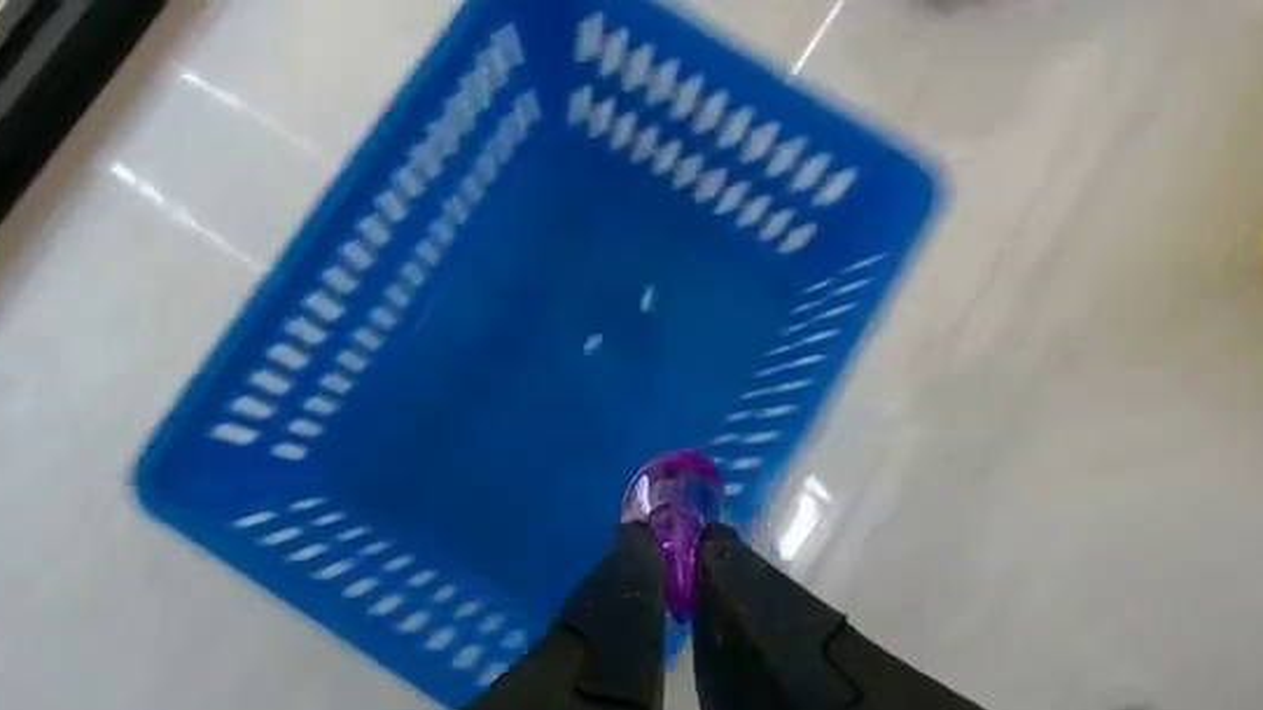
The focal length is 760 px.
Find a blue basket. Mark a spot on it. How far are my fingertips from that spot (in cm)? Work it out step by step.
Where the fingertips would meet: pixel (679, 560), depth ~ 11.0 cm
Blue basket: pixel (573, 290), depth ~ 21.6 cm
Ahead = object depth - fingertip depth = 21.6 - 11.0 = 10.6 cm
Right of the fingertips ~ -2.0 cm
Down from the fingertips ~ -5.8 cm
Total distance = sqrt(ahead**2 + right**2 + down**2) = sqrt(10.6**2 + (-2.0)**2 + (-5.8)**2) = 12.2 cm
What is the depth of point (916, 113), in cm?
22.9
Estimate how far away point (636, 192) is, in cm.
21.9
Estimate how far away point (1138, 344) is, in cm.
22.3
